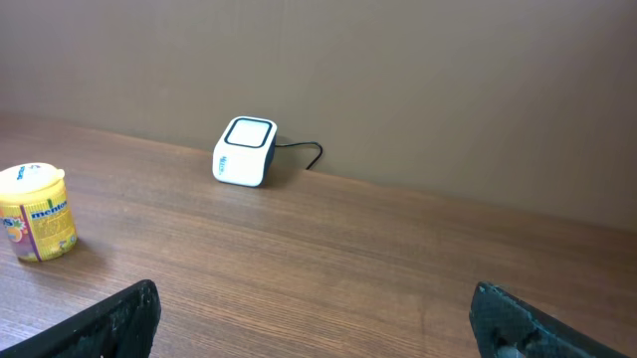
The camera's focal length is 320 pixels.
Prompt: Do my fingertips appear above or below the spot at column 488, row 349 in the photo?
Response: Above.

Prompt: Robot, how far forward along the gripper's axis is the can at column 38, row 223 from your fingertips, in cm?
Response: Around 20.1 cm.

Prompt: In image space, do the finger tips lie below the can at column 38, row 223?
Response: Yep.

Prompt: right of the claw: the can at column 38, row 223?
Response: Nope.

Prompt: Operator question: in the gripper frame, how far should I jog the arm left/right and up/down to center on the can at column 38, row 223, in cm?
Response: Left by 28.2 cm; down by 10.5 cm.

